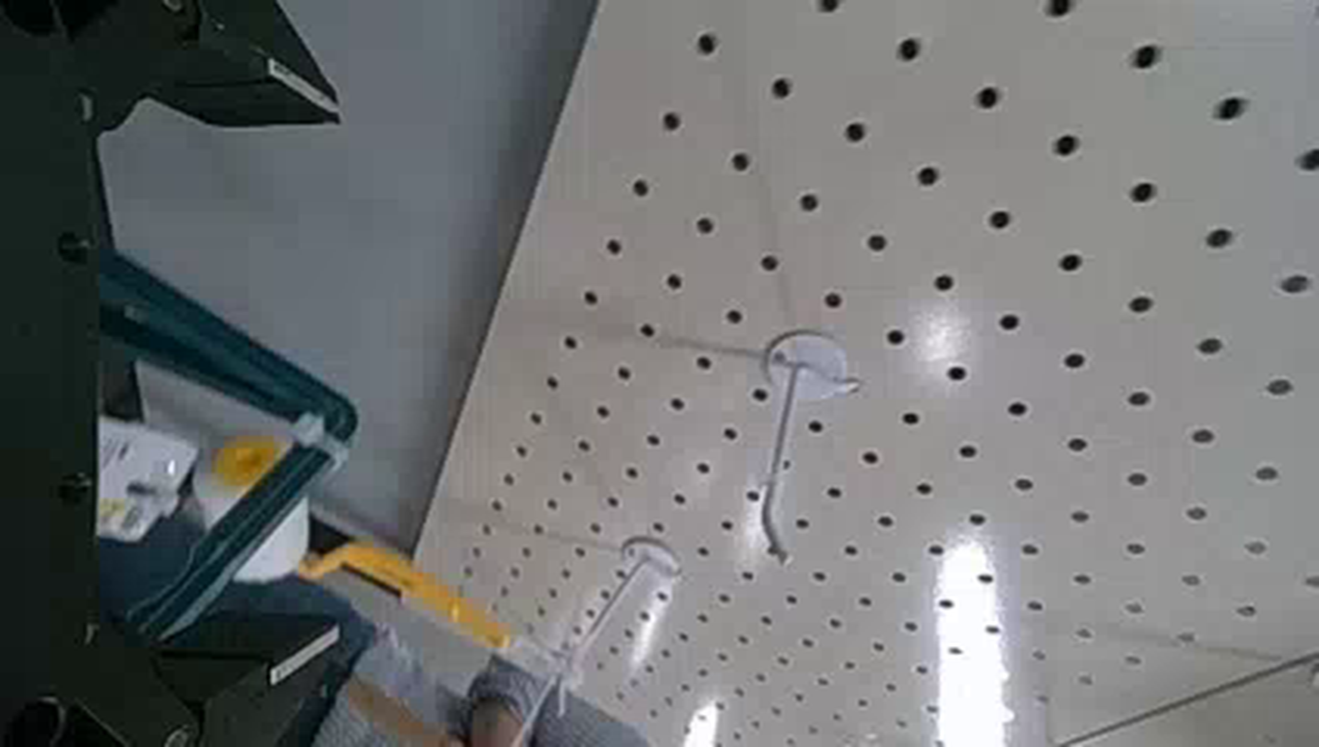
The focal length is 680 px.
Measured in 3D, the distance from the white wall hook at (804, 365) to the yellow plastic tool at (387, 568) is 8.7 in.
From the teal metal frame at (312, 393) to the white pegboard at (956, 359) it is 9.1 in.
